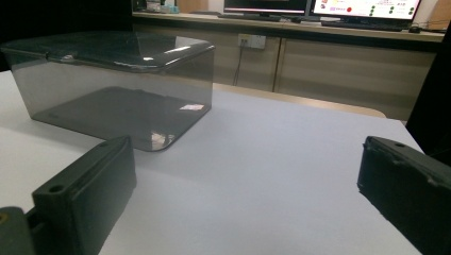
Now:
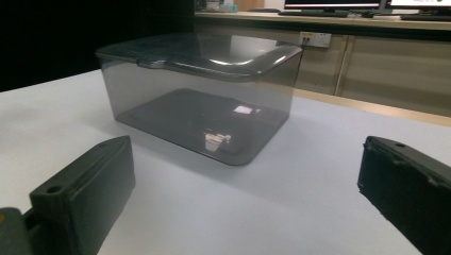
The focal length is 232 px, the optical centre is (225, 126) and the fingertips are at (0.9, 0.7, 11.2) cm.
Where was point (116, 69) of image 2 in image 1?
[27, 66]
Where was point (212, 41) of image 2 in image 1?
[130, 38]
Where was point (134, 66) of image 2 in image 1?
[46, 61]
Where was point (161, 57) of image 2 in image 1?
[71, 52]
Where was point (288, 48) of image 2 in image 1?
[202, 45]
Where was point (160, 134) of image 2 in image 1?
[81, 129]
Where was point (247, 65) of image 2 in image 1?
[154, 58]
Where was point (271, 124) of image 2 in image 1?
[190, 114]
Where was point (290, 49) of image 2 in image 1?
[203, 45]
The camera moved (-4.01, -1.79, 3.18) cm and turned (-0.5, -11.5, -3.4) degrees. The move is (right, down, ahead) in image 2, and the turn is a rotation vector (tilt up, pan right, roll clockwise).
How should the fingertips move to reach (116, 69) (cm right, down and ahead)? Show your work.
Same point in image 1: (27, 66)
Lens distortion: small, but the shift is too small to rely on once the turn is undone
Depth by eye ≈ 28.3 cm
Right of the camera = (x - centre x) · depth / focal length = (116 - 225) · 28.3 / 232 = -13.3 cm
Down from the camera = (y - centre y) · depth / focal length = (69 - 126) · 28.3 / 232 = -7.0 cm
Offset = (right, down, depth) - fingertips = (-13.3, -7.0, 28.3) - (0.9, 0.7, 11.2) = (-14.2, -7.7, 17.1) cm
If I closed now, would that point be between the fingertips? no
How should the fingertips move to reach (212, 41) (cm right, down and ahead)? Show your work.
Same point in image 1: (130, 38)
Lens distortion: small
Corrected for the turn = (130, 38) rotated by (0.5, 11.5, 3.4) degrees = (186, 37)
Parallax in x = 186 - 212 = -26 px
Pixels from centre = 186 - 225 = -39 px
Depth = (focal length · move right - pixels from centre · move ahead) / parallax = (232 · (-4.01) - (-39) · 3.18) / (-26) = (-930.32 - (-124.02)) / (-26) = -806.3 / (-26) = 31.0 cm
Right of the camera = (x - centre x) · depth / focal length = (212 - 225) · 31.0 / 232 = -1.7 cm
Down from the camera = (y - centre y) · depth / focal length = (41 - 126) · 31.0 / 232 = -11.4 cm
Offset = (right, down, depth) - fingertips = (-1.7, -11.4, 31.0) - (0.9, 0.7, 11.2) = (-2.6, -12.1, 19.8) cm
If I closed now, would that point be between the fingertips? no
